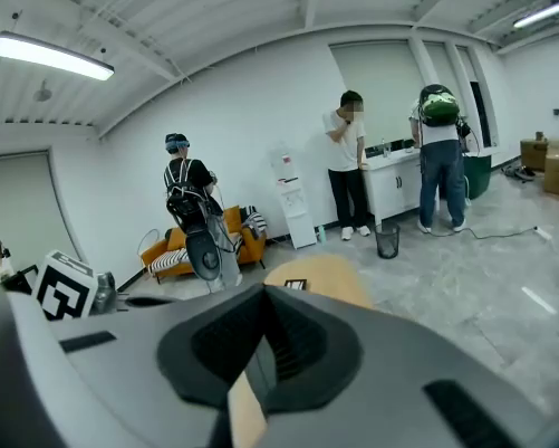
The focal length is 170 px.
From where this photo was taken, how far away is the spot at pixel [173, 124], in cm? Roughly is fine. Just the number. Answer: 180
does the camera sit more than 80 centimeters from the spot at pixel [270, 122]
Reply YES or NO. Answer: YES.
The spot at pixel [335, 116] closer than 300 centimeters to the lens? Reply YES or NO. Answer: YES.
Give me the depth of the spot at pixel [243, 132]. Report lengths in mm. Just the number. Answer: 1838
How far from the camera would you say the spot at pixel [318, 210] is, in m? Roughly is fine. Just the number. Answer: 2.13
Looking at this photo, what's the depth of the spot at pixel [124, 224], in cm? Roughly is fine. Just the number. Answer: 229
